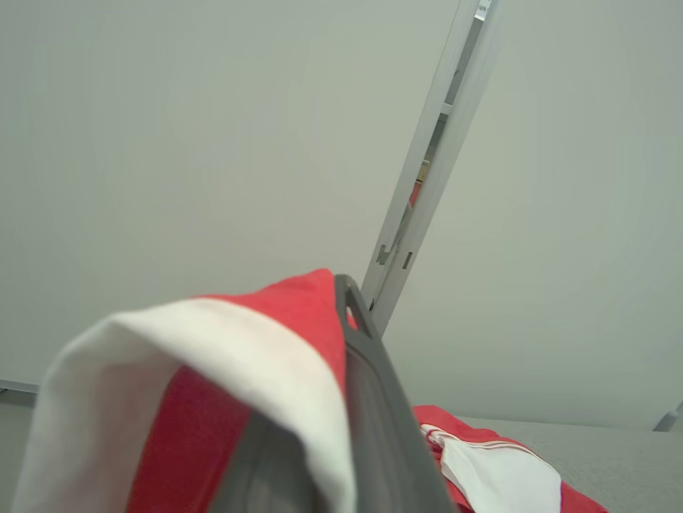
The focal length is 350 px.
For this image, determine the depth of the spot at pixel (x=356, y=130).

Approximately 56.8 cm

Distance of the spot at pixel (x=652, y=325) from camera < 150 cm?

Yes

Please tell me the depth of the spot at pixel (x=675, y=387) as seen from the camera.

Approximately 95.9 cm

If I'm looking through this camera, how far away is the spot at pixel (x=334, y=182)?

Approximately 59.1 cm

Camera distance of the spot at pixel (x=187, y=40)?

Approximately 46.8 cm

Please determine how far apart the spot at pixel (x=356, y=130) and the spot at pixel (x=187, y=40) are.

Approximately 27.9 cm

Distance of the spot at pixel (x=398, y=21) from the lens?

Approximately 51.6 cm

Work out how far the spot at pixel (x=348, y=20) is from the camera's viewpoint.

Approximately 50.2 cm

